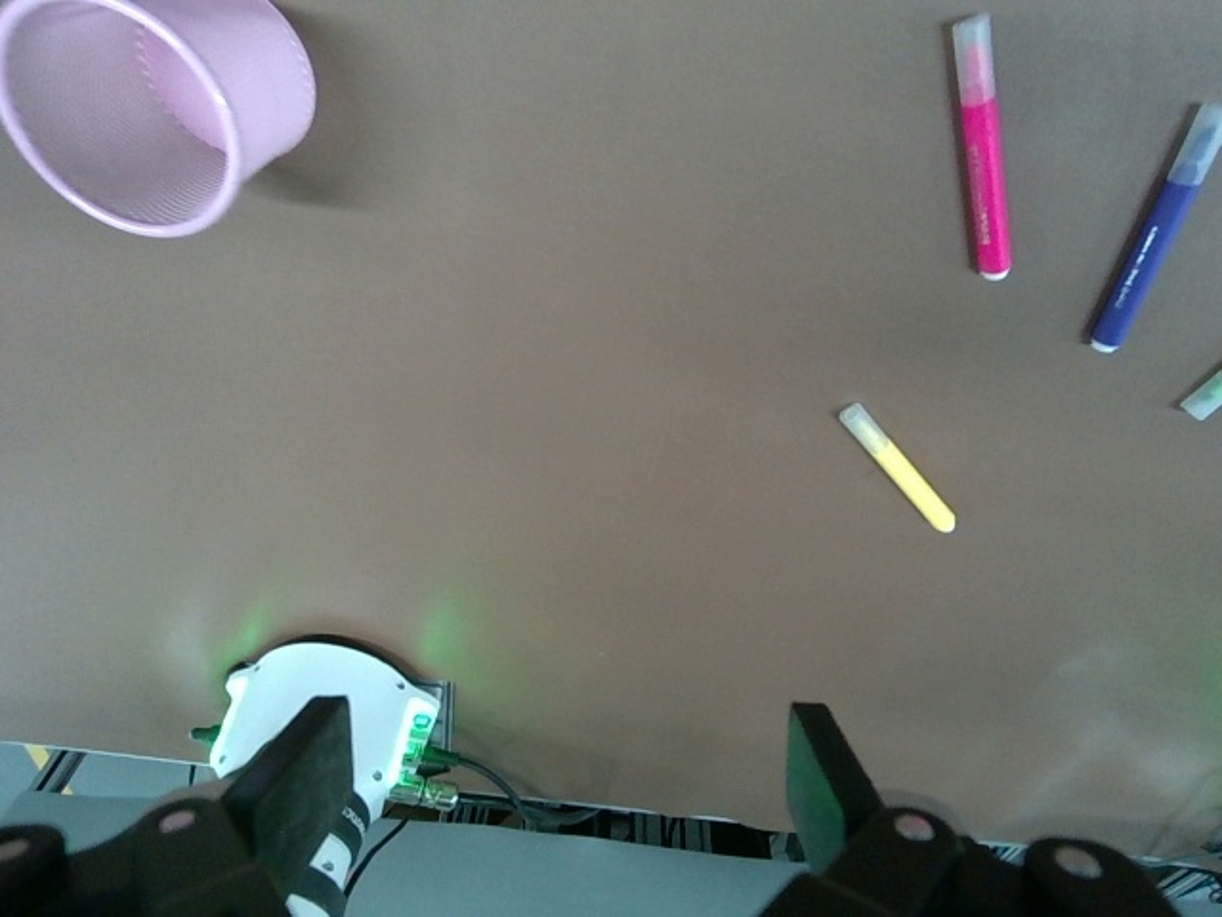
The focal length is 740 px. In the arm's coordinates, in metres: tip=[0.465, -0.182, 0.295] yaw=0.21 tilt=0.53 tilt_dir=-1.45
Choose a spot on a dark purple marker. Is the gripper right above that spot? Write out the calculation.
Dark purple marker: at (1150, 228)
Where the gripper would land: (621, 262)
Error right in the picture: about 0.278 m
Error up in the picture: about 0.020 m
Picture right, in the arm's axes = (cos(yaw), sin(yaw)) = (cos(0.21), sin(0.21)) = (0.978, 0.208)
Picture up, in the arm's axes = (-sin(yaw), cos(yaw)) = (-0.208, 0.978)
Move = error right * picture right + error up * picture up = 0.278 * (0.978, 0.208) + 0.020 * (-0.208, 0.978) = (0.268, 0.077) m
Target = tip + move = (0.465, -0.182) + (0.268, 0.077) = (0.733, -0.105) m
Length of the move = sqrt(0.268^2 + 0.077^2) = 0.279 m
Lined up (within 0.02 m)? 0.279 >= 0.02, so no
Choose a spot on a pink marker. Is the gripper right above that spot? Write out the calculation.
Pink marker: at (982, 151)
Where the gripper would land: (621, 262)
Error right in the picture: about 0.179 m
Error up in the picture: about 0.060 m
Picture right, in the arm's axes = (cos(yaw), sin(yaw)) = (cos(0.21), sin(0.21)) = (0.978, 0.208)
Picture up, in the arm's axes = (-sin(yaw), cos(yaw)) = (-0.208, 0.978)
Move = error right * picture right + error up * picture up = 0.179 * (0.978, 0.208) + 0.060 * (-0.208, 0.978) = (0.163, 0.096) m
Target = tip + move = (0.465, -0.182) + (0.163, 0.096) = (0.628, -0.086) m
Length of the move = sqrt(0.163^2 + 0.096^2) = 0.189 m
Lined up (within 0.02 m)? 0.189 >= 0.02, so no
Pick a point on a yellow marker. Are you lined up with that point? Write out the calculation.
Yellow marker: at (898, 470)
Where the gripper would land: (621, 262)
Error right in the picture: about 0.181 m
Error up in the picture: about -0.142 m
Picture right, in the arm's axes = (cos(yaw), sin(yaw)) = (cos(0.21), sin(0.21)) = (0.978, 0.208)
Picture up, in the arm's axes = (-sin(yaw), cos(yaw)) = (-0.208, 0.978)
Move = error right * picture right + error up * picture up = 0.181 * (0.978, 0.208) + (-0.142) * (-0.208, 0.978) = (0.207, -0.101) m
Target = tip + move = (0.465, -0.182) + (0.207, -0.101) = (0.672, -0.283) m
Length of the move = sqrt(0.207^2 + (-0.101)^2) = 0.230 m
Lined up (within 0.02 m)? 0.230 >= 0.02, so no
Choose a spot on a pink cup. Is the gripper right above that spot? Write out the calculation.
Pink cup: at (155, 106)
Where the gripper would land: (621, 262)
Error right in the picture: about -0.226 m
Error up in the picture: about 0.088 m
Picture right, in the arm's axes = (cos(yaw), sin(yaw)) = (cos(0.21), sin(0.21)) = (0.978, 0.208)
Picture up, in the arm's axes = (-sin(yaw), cos(yaw)) = (-0.208, 0.978)
Move = error right * picture right + error up * picture up = -0.226 * (0.978, 0.208) + 0.088 * (-0.208, 0.978) = (-0.239, 0.039) m
Target = tip + move = (0.465, -0.182) + (-0.239, 0.039) = (0.226, -0.143) m
Length of the move = sqrt((-0.239)^2 + 0.039^2) = 0.242 m
Lined up (within 0.02 m)? 0.242 >= 0.02, so no
